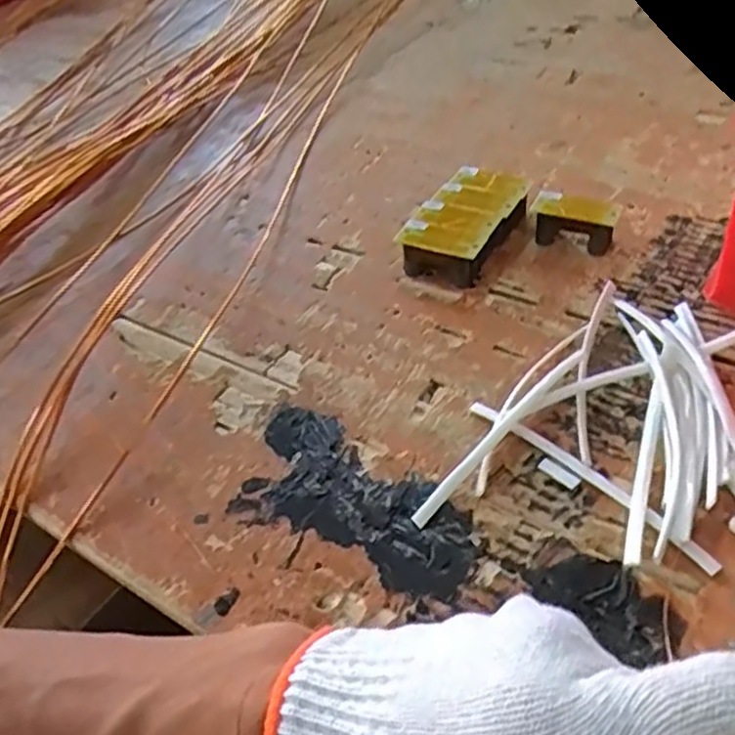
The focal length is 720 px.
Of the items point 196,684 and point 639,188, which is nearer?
point 196,684

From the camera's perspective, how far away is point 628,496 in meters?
0.432

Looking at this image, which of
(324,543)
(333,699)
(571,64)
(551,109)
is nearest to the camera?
(333,699)

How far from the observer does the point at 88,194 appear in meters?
0.769

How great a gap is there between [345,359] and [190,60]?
2.368ft

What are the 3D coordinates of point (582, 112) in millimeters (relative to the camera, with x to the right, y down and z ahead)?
(246, -292, 828)

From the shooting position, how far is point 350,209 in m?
0.714

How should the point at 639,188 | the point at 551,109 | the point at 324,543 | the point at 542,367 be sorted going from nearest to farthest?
the point at 324,543, the point at 542,367, the point at 639,188, the point at 551,109

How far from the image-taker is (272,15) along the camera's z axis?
1146 millimetres

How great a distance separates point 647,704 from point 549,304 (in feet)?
1.431

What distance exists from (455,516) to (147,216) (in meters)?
0.471

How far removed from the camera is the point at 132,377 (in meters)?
0.564

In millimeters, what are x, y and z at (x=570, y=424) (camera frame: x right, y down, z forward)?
(135, 38, 480)

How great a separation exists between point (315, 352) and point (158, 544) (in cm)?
18.9

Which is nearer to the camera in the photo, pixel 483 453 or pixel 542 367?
pixel 483 453

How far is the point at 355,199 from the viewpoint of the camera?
730 mm

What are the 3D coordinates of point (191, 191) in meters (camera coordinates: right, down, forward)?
(-0.188, -0.188, 0.769)

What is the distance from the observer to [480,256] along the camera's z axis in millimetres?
597

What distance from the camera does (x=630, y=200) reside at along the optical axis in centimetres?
67.9

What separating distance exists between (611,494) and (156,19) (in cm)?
113.5

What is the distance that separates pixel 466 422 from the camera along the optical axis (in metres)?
0.490

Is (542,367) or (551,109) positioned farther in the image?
(551,109)
